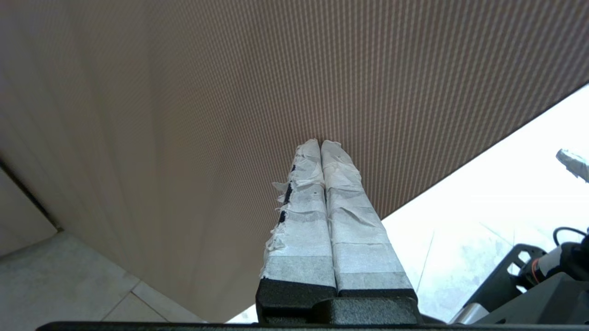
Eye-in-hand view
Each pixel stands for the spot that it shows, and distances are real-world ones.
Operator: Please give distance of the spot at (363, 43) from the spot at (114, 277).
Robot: approximately 81.6 centimeters
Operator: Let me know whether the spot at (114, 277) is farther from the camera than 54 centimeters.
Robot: yes
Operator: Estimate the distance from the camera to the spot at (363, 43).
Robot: approximately 9.8 centimeters
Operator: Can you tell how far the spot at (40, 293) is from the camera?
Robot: approximately 64.1 centimeters
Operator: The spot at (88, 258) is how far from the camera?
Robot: approximately 70.8 centimeters
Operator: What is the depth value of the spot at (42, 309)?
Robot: approximately 62.9 centimeters
